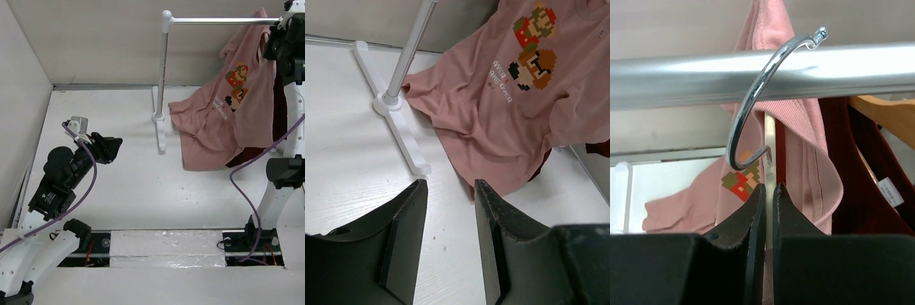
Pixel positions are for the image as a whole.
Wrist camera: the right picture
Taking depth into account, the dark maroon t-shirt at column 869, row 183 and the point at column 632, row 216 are 52.2 cm apart.
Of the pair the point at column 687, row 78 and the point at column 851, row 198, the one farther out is the point at column 851, row 198.
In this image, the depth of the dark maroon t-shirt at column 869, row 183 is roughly 26.2 cm.
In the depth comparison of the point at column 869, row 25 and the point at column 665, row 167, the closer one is the point at column 869, row 25.
